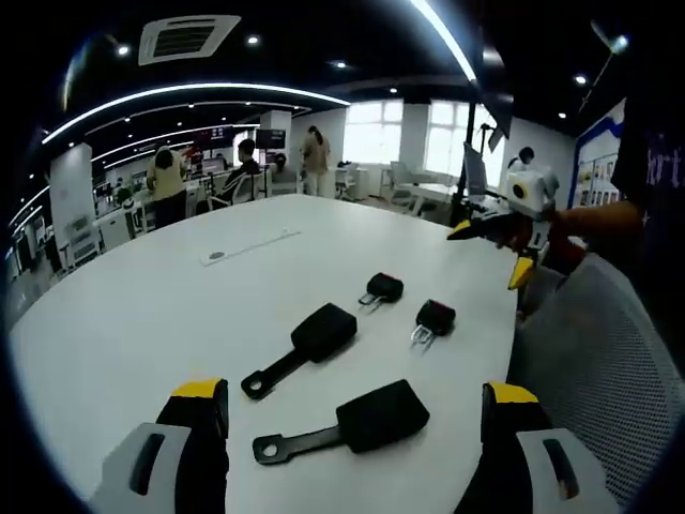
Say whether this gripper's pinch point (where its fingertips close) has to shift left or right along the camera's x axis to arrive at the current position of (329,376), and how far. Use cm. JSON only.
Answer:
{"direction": "left", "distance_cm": 3.0}

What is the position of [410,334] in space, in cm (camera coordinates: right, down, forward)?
(8.0, 8.6, 30.0)

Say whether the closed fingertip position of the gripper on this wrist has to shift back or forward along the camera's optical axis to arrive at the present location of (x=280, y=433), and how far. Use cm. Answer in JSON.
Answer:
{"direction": "forward", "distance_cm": 5.4}

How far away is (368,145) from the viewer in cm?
457.0

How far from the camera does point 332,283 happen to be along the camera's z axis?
1.346 feet

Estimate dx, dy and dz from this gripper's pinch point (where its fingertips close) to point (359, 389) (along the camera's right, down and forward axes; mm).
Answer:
(3, 68, 108)

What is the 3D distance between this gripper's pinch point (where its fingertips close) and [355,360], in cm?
15.1

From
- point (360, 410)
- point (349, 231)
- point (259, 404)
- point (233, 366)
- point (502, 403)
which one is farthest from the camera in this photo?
point (349, 231)

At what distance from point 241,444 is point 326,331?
0.541ft

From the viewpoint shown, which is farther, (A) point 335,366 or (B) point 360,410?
(A) point 335,366

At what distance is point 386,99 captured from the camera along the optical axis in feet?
12.87

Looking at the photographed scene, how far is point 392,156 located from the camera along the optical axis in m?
4.38

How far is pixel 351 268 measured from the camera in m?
0.47

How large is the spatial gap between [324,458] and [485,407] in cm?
15.4

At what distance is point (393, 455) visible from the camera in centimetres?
15.5

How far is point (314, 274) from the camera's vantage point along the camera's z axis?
43.5cm

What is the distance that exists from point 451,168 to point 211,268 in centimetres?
448.7

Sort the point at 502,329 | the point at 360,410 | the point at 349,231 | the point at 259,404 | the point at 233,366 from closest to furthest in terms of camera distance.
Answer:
the point at 360,410, the point at 259,404, the point at 233,366, the point at 502,329, the point at 349,231

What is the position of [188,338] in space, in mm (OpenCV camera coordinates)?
(-241, 97, 258)

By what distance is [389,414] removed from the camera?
0.17 meters

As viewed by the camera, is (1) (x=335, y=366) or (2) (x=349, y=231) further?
(2) (x=349, y=231)

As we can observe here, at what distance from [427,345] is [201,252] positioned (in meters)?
0.58

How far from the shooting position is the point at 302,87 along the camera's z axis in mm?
3719

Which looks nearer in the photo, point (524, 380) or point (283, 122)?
point (524, 380)

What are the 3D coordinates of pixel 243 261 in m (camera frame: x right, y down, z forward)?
(-0.249, -0.026, 0.472)

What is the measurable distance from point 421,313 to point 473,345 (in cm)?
9.3

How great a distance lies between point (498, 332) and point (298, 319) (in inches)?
12.38
